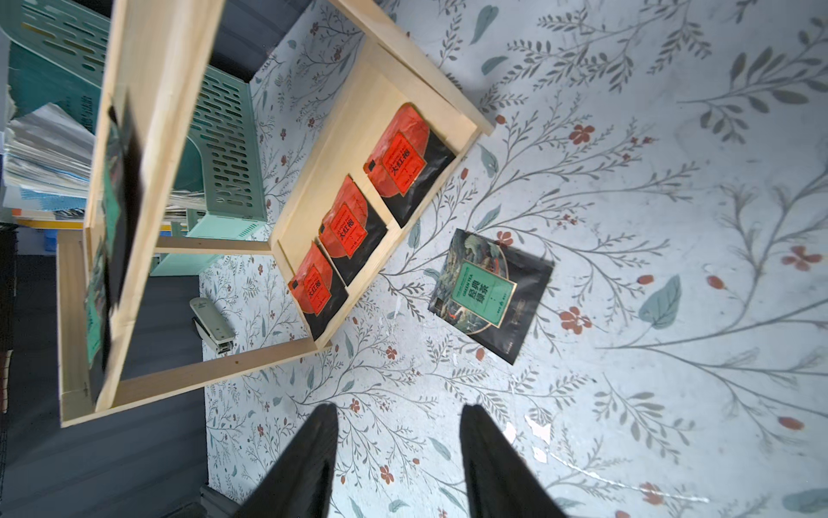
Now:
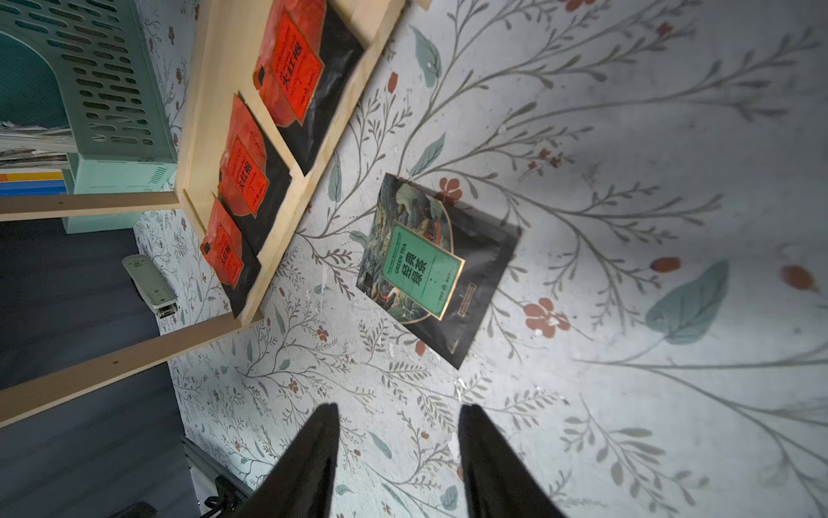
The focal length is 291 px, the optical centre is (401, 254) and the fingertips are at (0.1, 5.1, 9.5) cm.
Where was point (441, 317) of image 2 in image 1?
[499, 325]
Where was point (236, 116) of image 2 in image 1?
[344, 189]
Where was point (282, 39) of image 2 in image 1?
[394, 146]
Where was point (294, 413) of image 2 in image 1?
[352, 433]
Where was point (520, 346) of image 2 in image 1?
[558, 343]
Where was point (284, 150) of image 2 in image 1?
[384, 211]
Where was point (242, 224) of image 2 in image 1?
[336, 264]
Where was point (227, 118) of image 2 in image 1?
[335, 190]
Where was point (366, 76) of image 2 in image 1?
[451, 170]
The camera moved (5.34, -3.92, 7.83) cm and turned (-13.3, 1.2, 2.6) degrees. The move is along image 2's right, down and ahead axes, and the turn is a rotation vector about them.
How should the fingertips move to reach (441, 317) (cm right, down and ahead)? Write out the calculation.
Match in image 1: (499, 325)
Lens distortion: small
With the camera's turn undone = (499, 325) rotated by (13.3, -1.2, -2.6) degrees = (491, 252)
Shift in y = 252 - 317 = -65 px
Pixels from centre = 252 - 254 = -2 px
Depth = (focal length * move down - pixels from centre * move ahead) / shift = (291 * (-3.92) - (-2) * 7.83) / (-65) = (-1140.72 - (-15.66)) / (-65) = -1125.06 / (-65) = 17.3 cm
Right of the camera ≈ 2.4 cm
Down from the camera ≈ 3.5 cm
From the fingertips = (right, down, depth) - fingertips = (2.4, 3.5, 17.3) - (0.1, 5.1, 9.5) = (2.3, -1.6, 7.8) cm
Would the fingertips close on that exact spot? no
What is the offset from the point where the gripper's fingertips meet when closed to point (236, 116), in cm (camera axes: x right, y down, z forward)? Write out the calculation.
Match in image 1: (344, 189)
Lens distortion: small
With the camera's turn undone = (344, 189) rotated by (13.3, -1.2, -2.6) degrees = (328, 115)
Shift in x = 328 - 236 = 92 px
Pixels from centre = 328 - 401 = -73 px
Depth = (focal length * move right - pixels from centre * move ahead) / shift = (291 * 5.34 - (-73) * 7.83) / 92 = (1553.94 - (-571.59)) / 92 = 2125.53 / 92 = 23.1 cm
Right of the camera ≈ -13.2 cm
Down from the camera ≈ -10.1 cm
From the fingertips = (right, down, depth) - fingertips = (-13.2, -10.1, 23.1) - (0.1, 5.1, 9.5) = (-13.3, -15.2, 13.6) cm
Would the fingertips close on that exact spot? no
